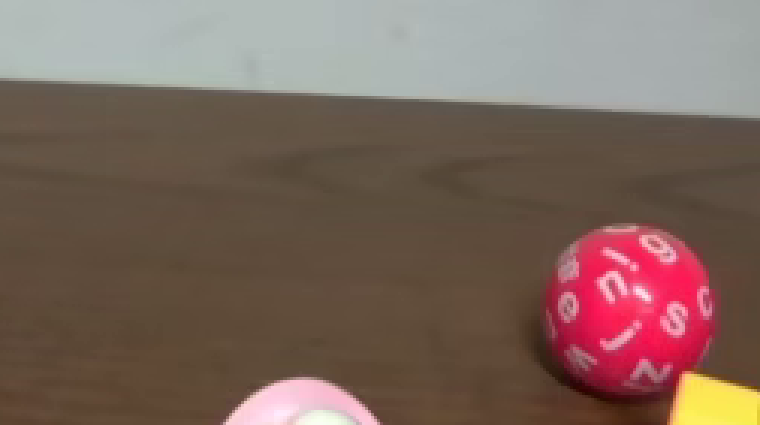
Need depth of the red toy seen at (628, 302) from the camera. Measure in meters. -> 0.345 m
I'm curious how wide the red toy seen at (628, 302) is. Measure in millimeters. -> 58 mm
